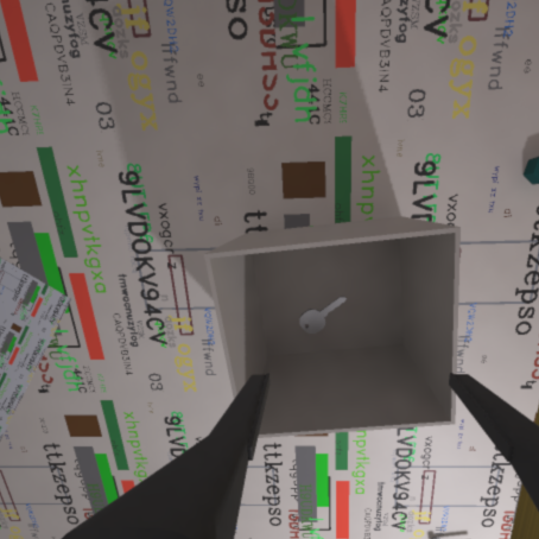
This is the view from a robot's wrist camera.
[INFO] end effector to the key seen at (318, 316) axial (cm): 12.2
[INFO] the bin seen at (360, 341) left/right from fingers (cm; count right as positive): 2.6
[INFO] fingers-to-pixel (33, 495) vertical offset, gripper frame (cm; positive means down): 25.5
